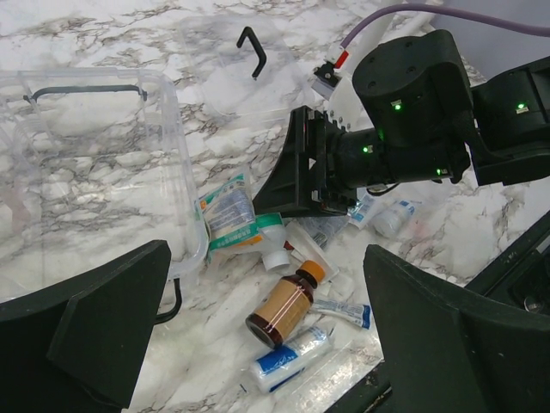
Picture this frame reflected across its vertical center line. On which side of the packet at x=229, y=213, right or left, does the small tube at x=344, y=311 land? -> Left.
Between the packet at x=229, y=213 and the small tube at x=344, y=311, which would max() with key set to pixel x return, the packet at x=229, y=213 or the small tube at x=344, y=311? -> The small tube.
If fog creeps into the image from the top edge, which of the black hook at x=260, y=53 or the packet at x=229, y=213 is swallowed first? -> The black hook.
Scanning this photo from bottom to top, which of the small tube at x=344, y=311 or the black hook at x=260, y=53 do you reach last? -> The black hook.
